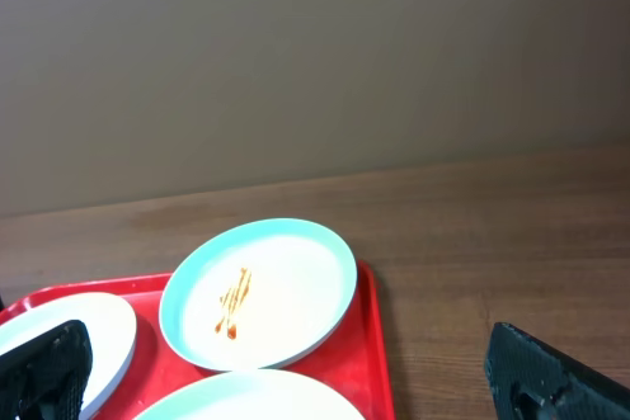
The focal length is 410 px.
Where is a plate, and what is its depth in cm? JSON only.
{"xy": [280, 260], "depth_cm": 43.1}
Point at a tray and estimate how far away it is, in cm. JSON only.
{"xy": [347, 363], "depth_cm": 31.2}
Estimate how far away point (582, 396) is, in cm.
6.5
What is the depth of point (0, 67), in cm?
64.2
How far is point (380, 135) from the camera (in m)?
0.599
